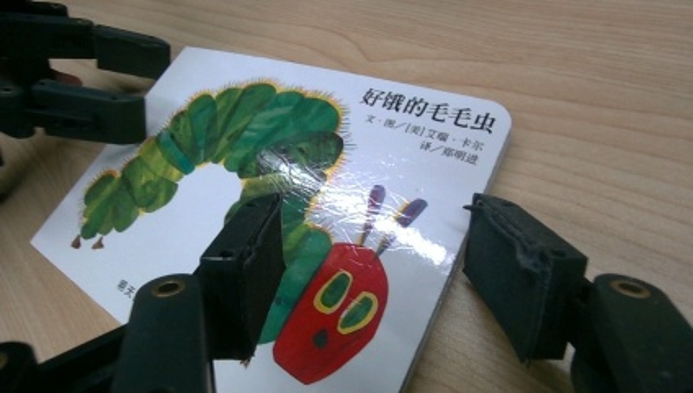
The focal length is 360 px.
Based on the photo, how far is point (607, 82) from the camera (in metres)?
0.124

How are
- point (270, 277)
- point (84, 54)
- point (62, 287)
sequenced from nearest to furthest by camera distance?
point (270, 277), point (62, 287), point (84, 54)

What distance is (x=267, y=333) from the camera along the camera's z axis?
111 mm

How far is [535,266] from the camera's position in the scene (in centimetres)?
6.5

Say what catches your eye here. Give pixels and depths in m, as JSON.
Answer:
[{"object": "book", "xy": [393, 164], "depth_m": 0.125}]

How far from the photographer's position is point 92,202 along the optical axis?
16.8 cm

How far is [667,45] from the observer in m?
0.123

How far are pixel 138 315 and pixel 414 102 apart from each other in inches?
4.35

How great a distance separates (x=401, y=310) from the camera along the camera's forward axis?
103 millimetres

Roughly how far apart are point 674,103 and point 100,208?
228mm

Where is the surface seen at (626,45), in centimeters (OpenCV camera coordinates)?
(10.2, -5.5, 12.8)

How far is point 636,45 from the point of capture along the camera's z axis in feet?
0.417

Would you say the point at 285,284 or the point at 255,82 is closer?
the point at 285,284

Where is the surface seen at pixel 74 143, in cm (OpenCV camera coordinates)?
(-17.3, -3.4, 22.4)

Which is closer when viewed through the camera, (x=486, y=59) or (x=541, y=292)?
(x=541, y=292)

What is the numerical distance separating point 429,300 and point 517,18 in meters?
0.126

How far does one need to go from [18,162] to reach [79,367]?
25.1cm

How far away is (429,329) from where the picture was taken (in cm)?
10.4
